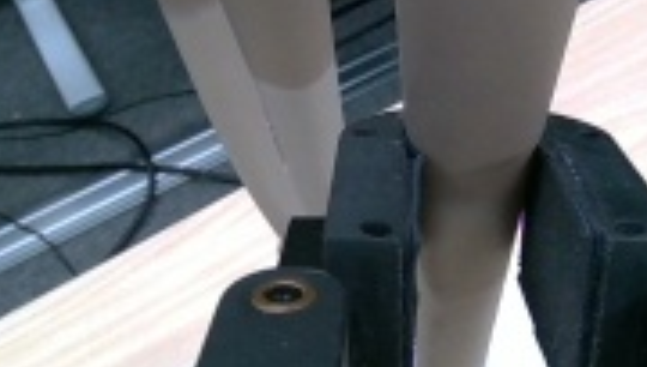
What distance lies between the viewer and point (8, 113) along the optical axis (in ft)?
4.971

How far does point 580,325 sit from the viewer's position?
82 millimetres

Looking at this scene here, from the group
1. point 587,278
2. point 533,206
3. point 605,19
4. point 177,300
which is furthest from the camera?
point 605,19

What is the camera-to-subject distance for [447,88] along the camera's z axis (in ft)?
0.296

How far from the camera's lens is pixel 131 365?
0.440 m

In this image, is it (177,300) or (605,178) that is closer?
(605,178)

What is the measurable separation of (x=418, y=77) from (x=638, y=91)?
0.475 m

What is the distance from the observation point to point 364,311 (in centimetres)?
8.1

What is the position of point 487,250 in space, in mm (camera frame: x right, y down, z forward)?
(25, 10, 115)

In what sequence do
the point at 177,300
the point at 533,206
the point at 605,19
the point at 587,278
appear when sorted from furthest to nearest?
1. the point at 605,19
2. the point at 177,300
3. the point at 533,206
4. the point at 587,278

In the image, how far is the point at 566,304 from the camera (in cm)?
8.7

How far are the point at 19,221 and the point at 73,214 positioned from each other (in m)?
0.088

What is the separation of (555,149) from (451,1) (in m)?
0.027

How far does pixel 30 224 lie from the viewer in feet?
4.391

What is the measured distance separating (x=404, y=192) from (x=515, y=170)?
19 mm

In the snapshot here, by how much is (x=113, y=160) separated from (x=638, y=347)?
138.8 centimetres

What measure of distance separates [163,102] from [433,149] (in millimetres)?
1426

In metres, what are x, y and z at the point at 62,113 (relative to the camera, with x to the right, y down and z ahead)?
(-0.472, -0.129, 1.498)

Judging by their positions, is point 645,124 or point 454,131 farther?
point 645,124

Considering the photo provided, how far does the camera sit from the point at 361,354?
82 mm

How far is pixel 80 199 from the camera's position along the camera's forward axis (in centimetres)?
136.1

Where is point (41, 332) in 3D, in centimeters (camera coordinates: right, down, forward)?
(-15.7, 8.4, 46.1)
